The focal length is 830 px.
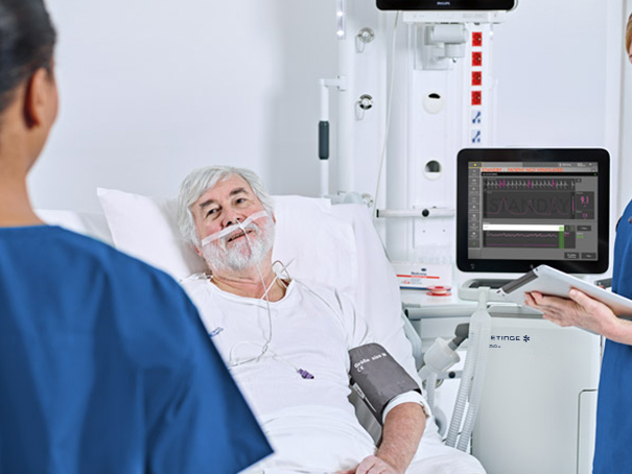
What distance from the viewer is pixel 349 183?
8.94ft

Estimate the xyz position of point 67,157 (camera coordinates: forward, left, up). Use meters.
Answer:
(2.77, 0.81, 0.26)

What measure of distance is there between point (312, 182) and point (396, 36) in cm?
59

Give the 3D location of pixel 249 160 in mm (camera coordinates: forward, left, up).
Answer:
(2843, 226, 260)

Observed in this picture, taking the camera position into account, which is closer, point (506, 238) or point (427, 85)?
point (506, 238)

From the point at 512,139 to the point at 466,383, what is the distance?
1303mm

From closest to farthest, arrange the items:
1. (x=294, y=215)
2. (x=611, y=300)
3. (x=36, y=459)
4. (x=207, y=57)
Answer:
(x=36, y=459)
(x=611, y=300)
(x=294, y=215)
(x=207, y=57)

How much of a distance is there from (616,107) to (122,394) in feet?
9.39

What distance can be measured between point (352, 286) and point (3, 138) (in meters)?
1.70

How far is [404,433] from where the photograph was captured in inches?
70.3

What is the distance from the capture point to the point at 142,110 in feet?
9.17

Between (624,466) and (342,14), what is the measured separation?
161 centimetres

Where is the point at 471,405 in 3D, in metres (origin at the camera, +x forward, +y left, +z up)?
(1.98, -0.38, -0.41)

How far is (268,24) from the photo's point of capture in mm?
2817

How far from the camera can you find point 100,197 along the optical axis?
7.57ft

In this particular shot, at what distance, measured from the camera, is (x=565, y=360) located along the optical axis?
1.99 metres

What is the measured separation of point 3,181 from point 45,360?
14 cm

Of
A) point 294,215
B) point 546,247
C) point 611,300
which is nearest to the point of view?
point 611,300

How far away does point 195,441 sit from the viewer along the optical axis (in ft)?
2.13

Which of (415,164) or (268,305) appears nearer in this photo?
(268,305)

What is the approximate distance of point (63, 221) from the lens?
2224 mm

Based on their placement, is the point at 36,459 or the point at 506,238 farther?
the point at 506,238

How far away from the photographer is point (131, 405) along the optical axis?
2.03 feet
